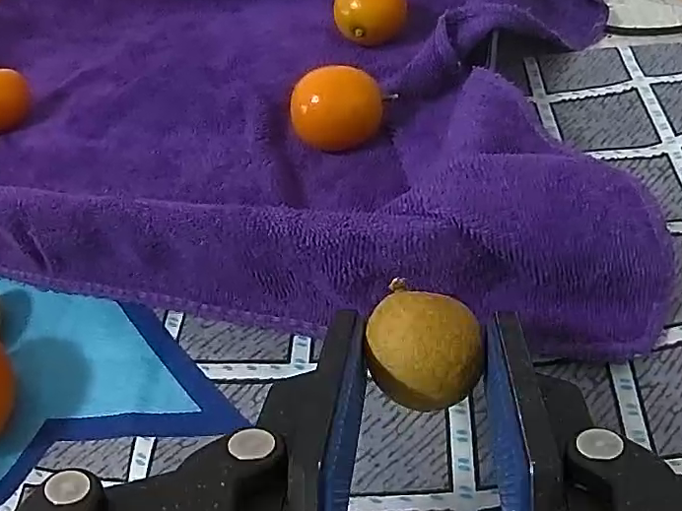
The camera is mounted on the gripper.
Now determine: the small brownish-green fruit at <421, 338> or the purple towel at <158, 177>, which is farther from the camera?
The farther one is the purple towel.

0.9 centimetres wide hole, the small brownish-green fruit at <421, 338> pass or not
No.

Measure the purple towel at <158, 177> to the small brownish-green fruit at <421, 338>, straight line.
Around 15.0 centimetres.

